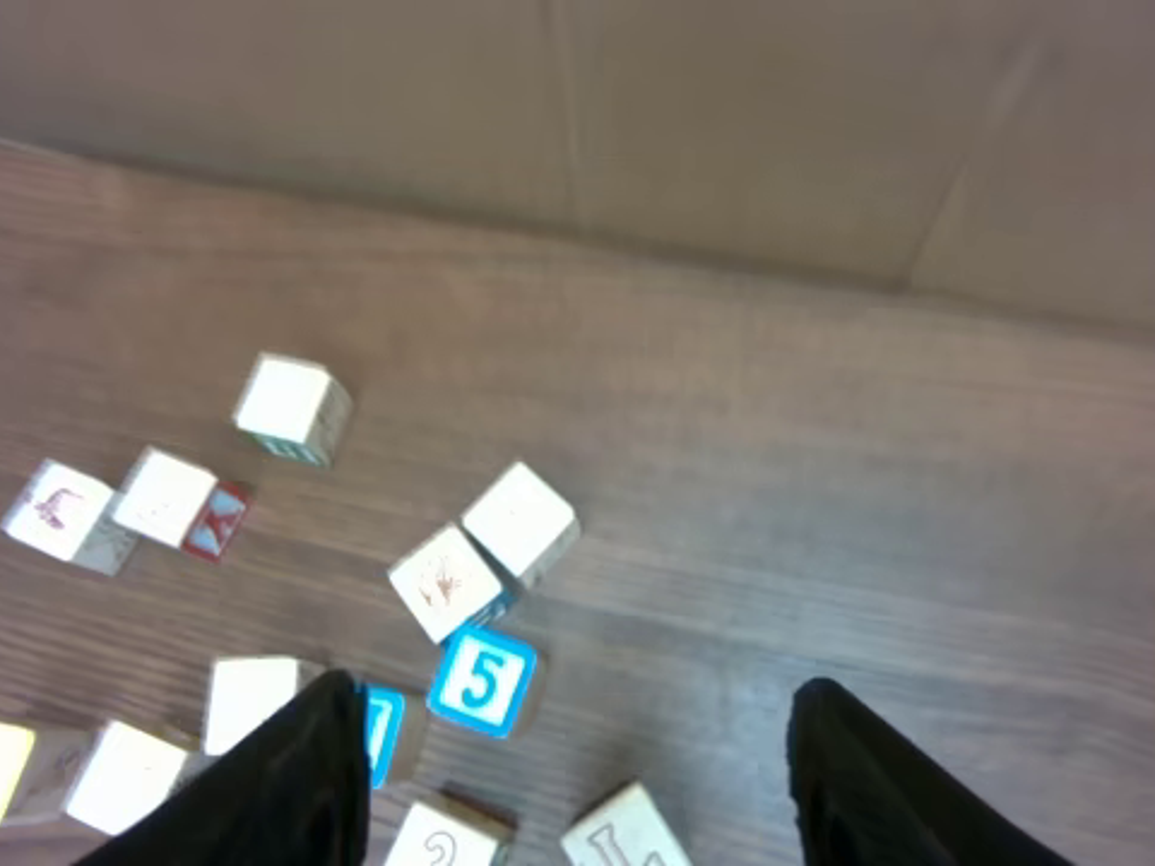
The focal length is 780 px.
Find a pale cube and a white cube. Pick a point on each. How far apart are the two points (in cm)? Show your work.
Pale cube: at (56, 520), depth ≈ 29.5 cm
White cube: at (297, 405), depth ≈ 30.7 cm
Difference across the image ≈ 9.9 cm
Depth difference = 30.7 - 29.5 = 1.2 cm
Distance = √(difference across the image² + depth difference²) = √(9.9² + 1.2²) = 10.0 cm
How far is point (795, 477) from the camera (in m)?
0.313
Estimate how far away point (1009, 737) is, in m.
0.271
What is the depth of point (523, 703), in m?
0.286
